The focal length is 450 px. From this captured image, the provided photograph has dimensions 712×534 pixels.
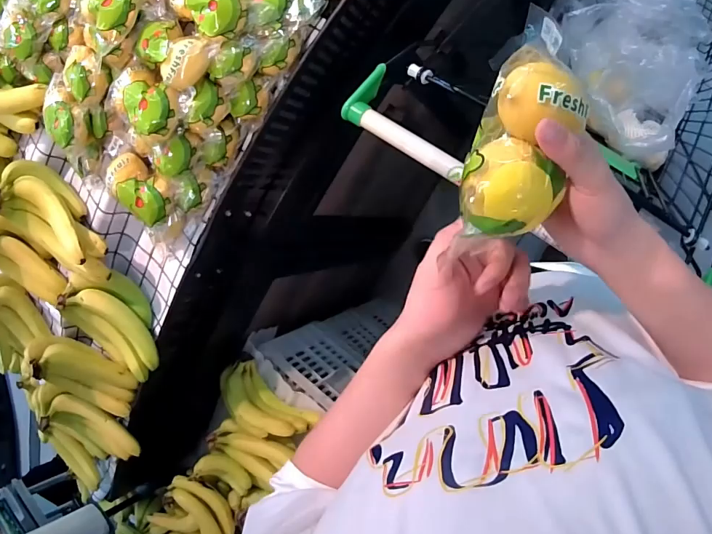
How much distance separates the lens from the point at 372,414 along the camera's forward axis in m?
0.375

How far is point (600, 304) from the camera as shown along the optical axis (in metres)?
0.362

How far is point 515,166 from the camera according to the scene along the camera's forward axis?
25.2 cm

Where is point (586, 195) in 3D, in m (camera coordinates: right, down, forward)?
(0.150, -0.045, 0.264)

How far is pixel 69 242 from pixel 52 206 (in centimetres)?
7.5

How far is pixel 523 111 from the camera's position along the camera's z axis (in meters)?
0.249

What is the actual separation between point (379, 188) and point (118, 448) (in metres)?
0.805

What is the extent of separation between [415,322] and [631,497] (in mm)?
208

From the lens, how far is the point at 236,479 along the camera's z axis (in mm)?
891

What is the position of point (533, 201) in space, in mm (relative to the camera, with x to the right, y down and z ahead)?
(111, -40, 264)

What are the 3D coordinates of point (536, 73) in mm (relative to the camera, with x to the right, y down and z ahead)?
(108, -117, 238)

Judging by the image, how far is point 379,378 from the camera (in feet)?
1.222

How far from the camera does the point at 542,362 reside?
0.314 meters

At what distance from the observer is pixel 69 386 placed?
742mm

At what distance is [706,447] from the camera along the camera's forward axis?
0.183 metres
